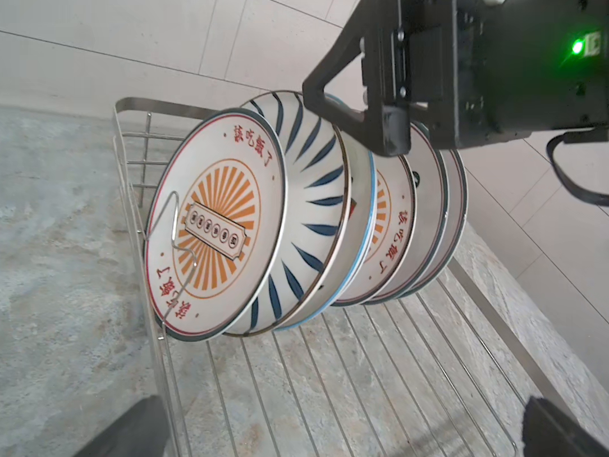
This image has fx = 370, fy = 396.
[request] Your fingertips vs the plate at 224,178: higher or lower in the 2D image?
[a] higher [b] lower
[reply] [b] lower
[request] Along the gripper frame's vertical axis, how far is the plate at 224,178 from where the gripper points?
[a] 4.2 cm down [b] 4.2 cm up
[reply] [a] 4.2 cm down
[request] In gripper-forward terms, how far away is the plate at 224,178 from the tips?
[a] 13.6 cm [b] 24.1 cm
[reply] [b] 24.1 cm
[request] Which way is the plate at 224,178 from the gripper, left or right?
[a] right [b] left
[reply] [b] left
